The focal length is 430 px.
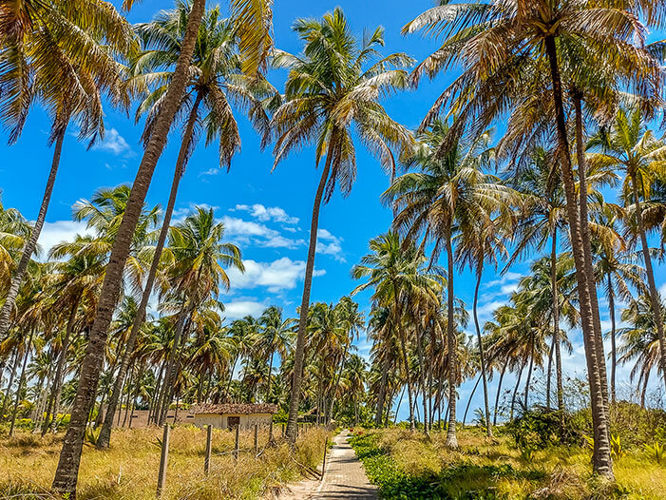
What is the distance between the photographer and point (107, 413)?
16335 millimetres

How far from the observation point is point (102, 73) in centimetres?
1025

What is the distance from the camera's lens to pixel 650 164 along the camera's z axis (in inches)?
593

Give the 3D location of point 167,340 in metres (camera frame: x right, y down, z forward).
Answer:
(-14.76, 8.09, 37.94)

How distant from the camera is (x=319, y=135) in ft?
53.6

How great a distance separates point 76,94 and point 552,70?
11.5m

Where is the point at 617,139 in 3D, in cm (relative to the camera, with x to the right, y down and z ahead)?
(997, -389, 1525)

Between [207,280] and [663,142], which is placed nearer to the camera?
[663,142]

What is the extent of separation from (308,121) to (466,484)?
40.2 feet

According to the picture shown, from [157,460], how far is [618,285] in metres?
23.8

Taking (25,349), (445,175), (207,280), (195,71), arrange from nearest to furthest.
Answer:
(195,71) < (445,175) < (207,280) < (25,349)

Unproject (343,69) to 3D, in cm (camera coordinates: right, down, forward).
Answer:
(37, -646, 1537)

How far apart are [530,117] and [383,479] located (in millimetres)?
10846

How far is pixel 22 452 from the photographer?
13.9 metres

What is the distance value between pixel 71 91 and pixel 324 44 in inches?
332

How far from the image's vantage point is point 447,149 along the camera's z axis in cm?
1101

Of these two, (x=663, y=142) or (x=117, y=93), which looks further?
(x=663, y=142)

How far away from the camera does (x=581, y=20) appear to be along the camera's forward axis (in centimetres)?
853

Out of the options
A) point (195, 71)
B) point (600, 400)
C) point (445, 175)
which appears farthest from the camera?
point (445, 175)

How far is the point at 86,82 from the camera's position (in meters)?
11.0

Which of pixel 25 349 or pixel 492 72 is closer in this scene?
pixel 492 72

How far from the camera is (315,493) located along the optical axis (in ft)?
33.1

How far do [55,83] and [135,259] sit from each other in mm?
10867
